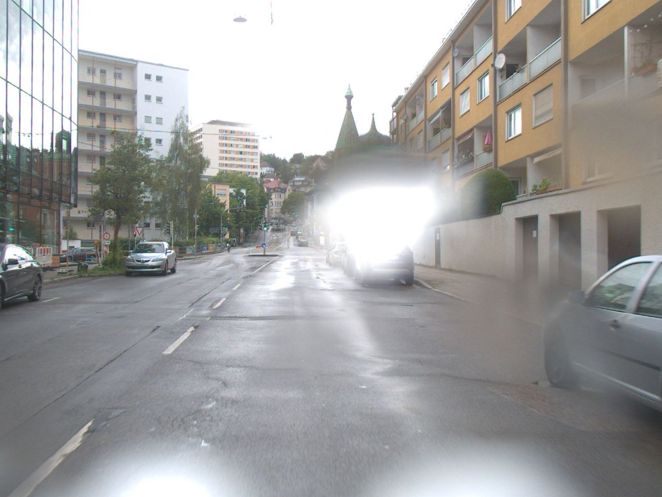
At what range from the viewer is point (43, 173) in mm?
30690

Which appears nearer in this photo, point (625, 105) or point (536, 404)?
point (536, 404)

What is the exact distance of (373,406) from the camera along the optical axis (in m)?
7.01

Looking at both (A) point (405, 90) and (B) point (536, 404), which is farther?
(A) point (405, 90)

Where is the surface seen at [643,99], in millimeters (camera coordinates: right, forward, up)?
(9672, 22112, 4402)

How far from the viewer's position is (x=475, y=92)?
134 ft

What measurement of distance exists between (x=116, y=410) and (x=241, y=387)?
5.10 ft

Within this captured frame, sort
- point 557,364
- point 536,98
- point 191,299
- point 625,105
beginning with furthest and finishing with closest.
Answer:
1. point 536,98
2. point 625,105
3. point 191,299
4. point 557,364

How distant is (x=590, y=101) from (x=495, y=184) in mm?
6232

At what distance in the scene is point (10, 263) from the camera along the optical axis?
15.8 m

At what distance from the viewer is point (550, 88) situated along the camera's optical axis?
2961cm

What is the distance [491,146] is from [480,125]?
3.95 m

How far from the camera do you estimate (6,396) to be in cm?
709

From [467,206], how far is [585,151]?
6.37 metres

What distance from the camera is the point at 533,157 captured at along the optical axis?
32.1 metres

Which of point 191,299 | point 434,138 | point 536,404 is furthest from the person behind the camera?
point 434,138

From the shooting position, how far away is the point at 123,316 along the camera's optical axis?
46.6 ft

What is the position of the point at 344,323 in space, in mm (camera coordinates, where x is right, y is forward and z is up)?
(250, 13216, -1340)

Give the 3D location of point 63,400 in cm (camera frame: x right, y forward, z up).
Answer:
(-267, 695, -145)

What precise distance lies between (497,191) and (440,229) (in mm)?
5200

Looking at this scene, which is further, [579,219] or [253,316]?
[579,219]

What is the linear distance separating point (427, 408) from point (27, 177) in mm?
27400

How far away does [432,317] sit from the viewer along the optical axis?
14.9 m
